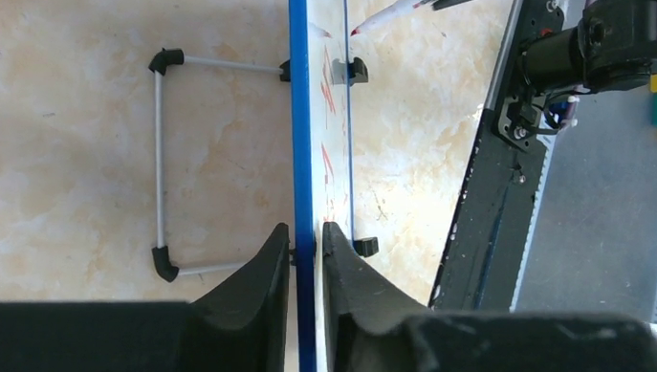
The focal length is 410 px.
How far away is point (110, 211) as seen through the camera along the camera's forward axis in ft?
0.863

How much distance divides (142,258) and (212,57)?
0.152 m

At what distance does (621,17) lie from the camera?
1.251 ft

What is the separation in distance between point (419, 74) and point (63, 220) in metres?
0.332

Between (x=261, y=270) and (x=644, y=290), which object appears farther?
(x=644, y=290)

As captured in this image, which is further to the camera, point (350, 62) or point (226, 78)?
point (350, 62)

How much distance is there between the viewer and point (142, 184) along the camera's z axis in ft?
0.897

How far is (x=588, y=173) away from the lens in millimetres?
577

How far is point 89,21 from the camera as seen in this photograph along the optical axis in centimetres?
25.6

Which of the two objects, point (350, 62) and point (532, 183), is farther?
point (532, 183)

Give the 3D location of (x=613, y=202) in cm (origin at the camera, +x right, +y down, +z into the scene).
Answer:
(40.9, 2.3, 61.1)

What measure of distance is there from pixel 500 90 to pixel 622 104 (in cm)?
28.5

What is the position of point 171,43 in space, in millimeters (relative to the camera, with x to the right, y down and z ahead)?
(-111, -101, 284)

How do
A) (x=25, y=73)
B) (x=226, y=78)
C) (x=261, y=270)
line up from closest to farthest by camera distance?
(x=261, y=270) < (x=25, y=73) < (x=226, y=78)

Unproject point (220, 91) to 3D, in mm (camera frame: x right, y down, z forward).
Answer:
(-81, -71, 303)

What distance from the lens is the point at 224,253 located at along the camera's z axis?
0.305 meters

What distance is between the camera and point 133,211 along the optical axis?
0.889 feet

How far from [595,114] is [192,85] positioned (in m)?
0.555

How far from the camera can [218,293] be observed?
8.5 centimetres

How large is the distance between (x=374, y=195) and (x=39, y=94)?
26.8 cm

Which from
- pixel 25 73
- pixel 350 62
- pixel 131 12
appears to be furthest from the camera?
pixel 350 62

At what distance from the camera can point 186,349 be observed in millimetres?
34
